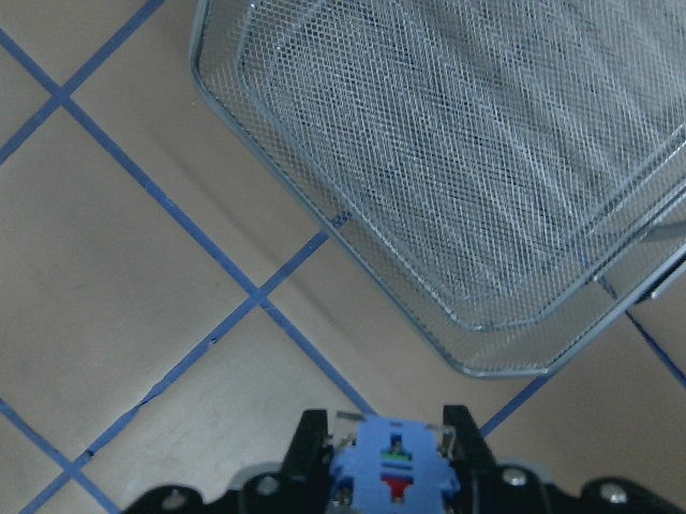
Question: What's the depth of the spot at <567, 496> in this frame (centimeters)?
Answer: 11.2 cm

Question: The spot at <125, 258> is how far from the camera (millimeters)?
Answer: 438 mm

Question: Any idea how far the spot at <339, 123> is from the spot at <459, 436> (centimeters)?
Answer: 33.4 cm

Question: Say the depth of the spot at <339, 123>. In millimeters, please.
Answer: 425 mm

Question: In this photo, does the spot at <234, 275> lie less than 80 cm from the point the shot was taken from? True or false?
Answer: True

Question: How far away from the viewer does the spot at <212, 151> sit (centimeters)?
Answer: 43.0 cm

